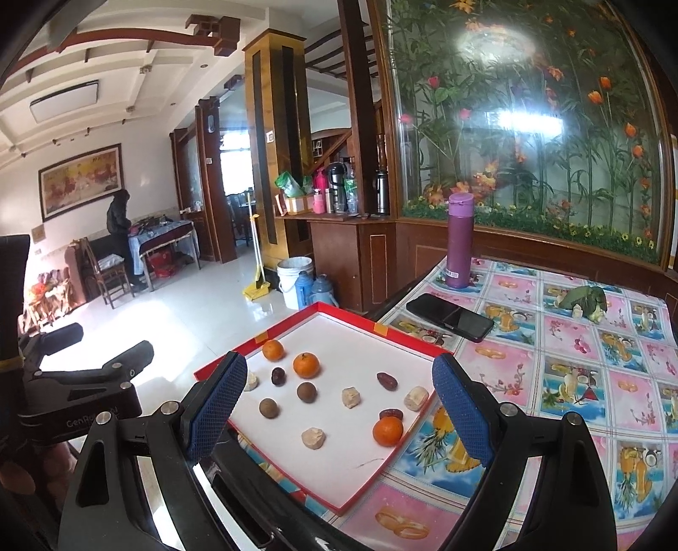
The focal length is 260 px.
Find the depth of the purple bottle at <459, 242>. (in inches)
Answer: Roughly 21.5 inches from the viewpoint.
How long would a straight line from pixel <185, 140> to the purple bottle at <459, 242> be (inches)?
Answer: Roughly 197.8 inches.
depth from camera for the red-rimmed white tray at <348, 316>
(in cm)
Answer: About 44.4 centimeters from the camera.
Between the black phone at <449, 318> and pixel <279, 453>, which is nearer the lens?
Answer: Pixel <279, 453>.
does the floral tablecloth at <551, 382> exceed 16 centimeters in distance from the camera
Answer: yes
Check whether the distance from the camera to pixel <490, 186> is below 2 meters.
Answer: yes
